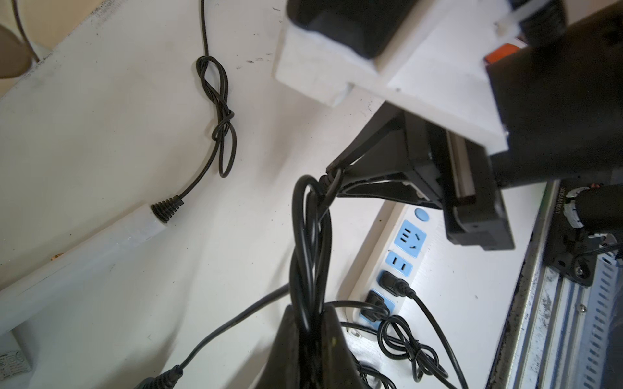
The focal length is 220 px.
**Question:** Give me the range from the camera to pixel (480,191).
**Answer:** 8.5 centimetres or so.

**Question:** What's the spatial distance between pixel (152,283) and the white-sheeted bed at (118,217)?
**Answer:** I can't answer that: there isn't a white-sheeted bed in the photo.

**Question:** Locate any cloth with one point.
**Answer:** I can't spot any cloth.

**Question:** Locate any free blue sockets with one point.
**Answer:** (410,237)

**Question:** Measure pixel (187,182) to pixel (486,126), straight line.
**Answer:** roughly 29.5 centimetres

